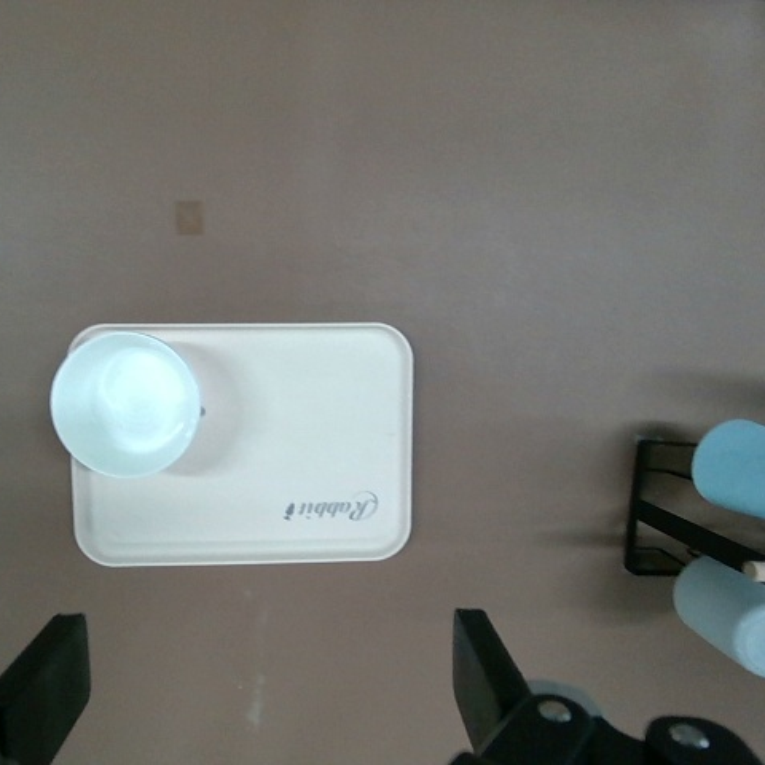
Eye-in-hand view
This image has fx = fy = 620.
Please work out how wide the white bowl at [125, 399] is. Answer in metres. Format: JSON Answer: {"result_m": 0.119}
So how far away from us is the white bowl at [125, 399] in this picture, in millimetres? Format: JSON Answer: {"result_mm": 541}
